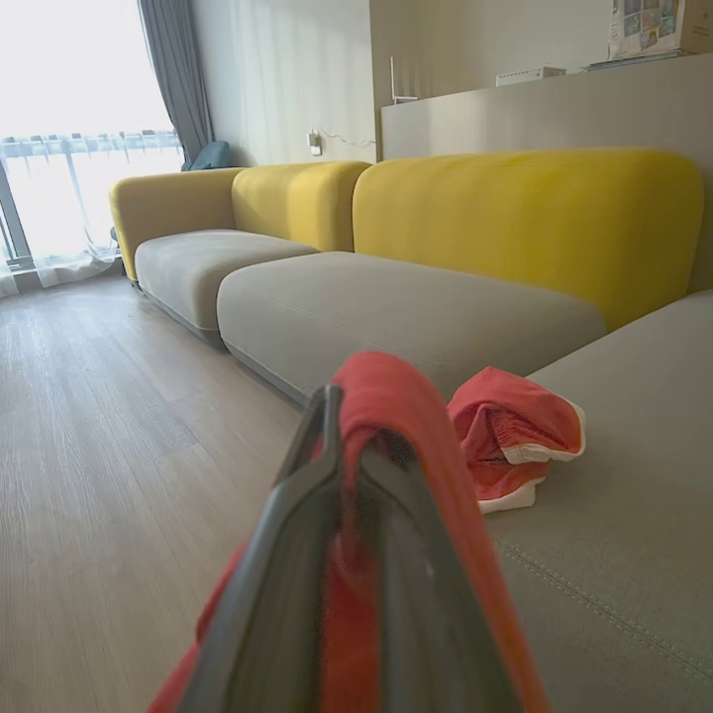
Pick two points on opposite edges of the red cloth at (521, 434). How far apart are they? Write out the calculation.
True size ≈ 12.2 cm
Edge pixels: (500, 370), (537, 479)
Size in pixels = √((537 − 500)² + (479 − 370)²) = 115 px
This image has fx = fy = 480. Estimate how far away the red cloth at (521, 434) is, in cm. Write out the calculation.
Distance = focal length × true size ÷ size in pixels = 480 × 12.2 ÷ 115 = 50.9 cm
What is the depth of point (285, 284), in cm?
142.6
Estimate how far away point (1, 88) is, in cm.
301.2
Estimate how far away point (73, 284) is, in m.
3.399
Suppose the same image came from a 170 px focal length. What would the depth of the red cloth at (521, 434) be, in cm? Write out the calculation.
Distance = focal length × true size ÷ size in pixels = 170 × 12.2 ÷ 115 = 18.0 cm
